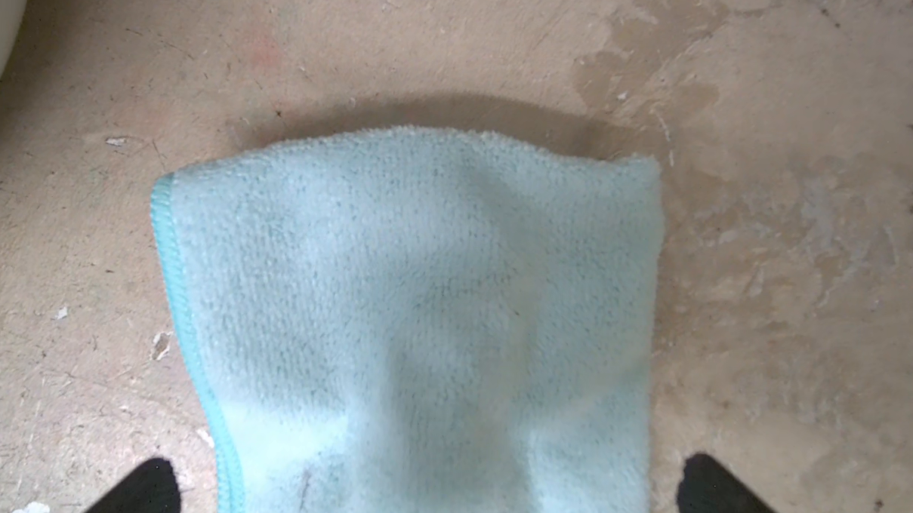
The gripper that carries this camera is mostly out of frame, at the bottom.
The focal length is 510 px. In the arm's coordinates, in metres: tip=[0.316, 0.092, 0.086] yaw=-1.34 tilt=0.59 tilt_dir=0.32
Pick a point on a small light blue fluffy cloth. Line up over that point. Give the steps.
Small light blue fluffy cloth: pixel (413, 281)
Spot straight below the gripper: (434, 417)
Gap right in the image ≈ -0.006 m
Gap up in the image ≈ 0.034 m
Image right, in the arm's axes = (cos(yaw), sin(yaw)) = (cos(-1.34), sin(-1.34)) = (0.229, -0.973)
Image up, in the arm's axes = (-sin(yaw), cos(yaw)) = (0.973, 0.229)
Move = gap right × image right + gap up × image up = -0.006 × (0.229, -0.973) + 0.034 × (0.973, 0.229) = (0.032, 0.014) m
Target = tip + move = (0.316, 0.092) + (0.032, 0.014) = (0.348, 0.106) m
Length of the move = √(0.032² + 0.014²) = 0.035 m
Already lined up (within 0.02 m)? 0.035 ≥ 0.02, so no
